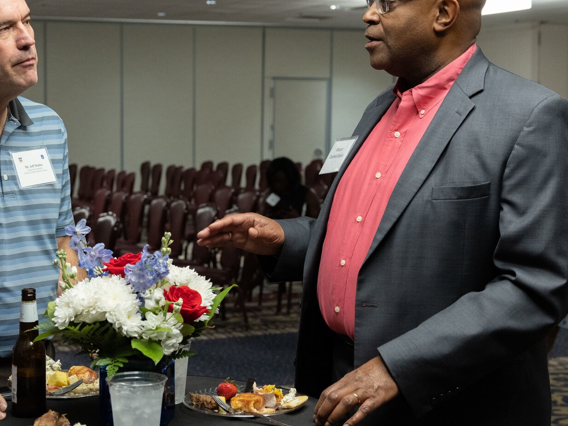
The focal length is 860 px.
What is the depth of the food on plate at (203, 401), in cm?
187.8
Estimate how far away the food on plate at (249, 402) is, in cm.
184.9
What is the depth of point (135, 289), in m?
1.626
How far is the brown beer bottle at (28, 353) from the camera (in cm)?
181.2
